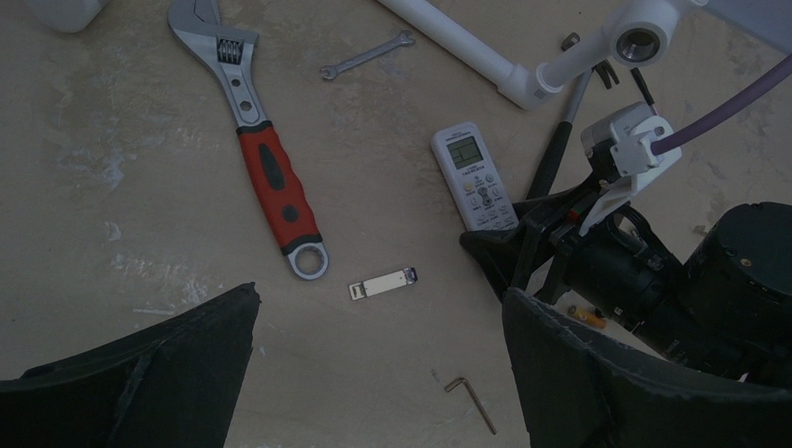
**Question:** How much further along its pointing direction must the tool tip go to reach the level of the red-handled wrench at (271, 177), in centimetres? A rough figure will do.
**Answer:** around 16 centimetres

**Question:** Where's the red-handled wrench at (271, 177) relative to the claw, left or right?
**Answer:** left

